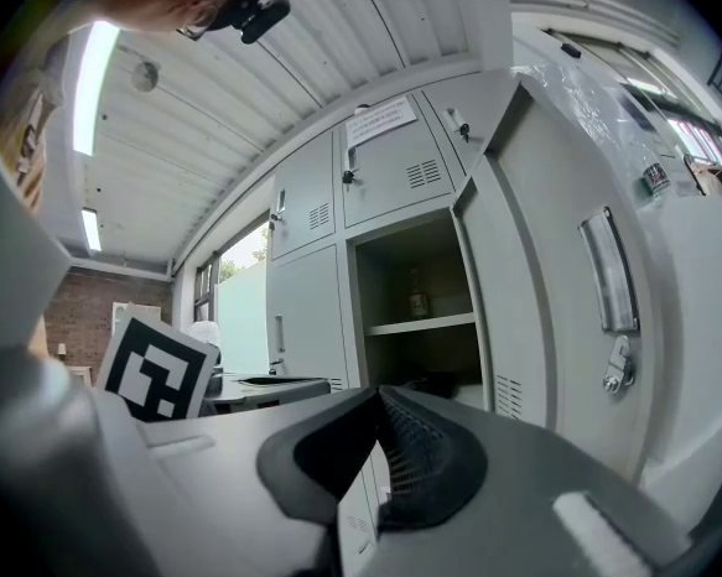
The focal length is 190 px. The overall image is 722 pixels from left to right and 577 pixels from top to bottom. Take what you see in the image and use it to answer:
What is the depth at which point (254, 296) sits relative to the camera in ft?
6.244

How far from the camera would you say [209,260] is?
9.302ft

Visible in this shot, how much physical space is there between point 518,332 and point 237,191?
2.416m

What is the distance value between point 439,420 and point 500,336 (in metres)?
0.242

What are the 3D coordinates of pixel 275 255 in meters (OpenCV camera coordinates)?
(-0.267, -0.103, 0.560)

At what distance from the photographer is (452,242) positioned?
0.497 meters

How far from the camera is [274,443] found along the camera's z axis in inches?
1.94

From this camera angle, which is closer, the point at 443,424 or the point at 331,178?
the point at 443,424

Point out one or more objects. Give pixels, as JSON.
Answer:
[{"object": "umbrella", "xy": [439, 384]}]

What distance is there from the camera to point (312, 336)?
0.441 meters

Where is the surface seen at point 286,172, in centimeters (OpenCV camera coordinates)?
(-28.0, -42.9, 61.8)

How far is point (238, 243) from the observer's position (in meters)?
2.360

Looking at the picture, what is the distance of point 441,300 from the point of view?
25.91 inches

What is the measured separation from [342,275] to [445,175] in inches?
12.12

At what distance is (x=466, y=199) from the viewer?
0.892 feet

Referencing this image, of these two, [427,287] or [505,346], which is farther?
[427,287]

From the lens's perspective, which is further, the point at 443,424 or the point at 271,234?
the point at 271,234

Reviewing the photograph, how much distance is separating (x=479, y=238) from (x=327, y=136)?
600mm
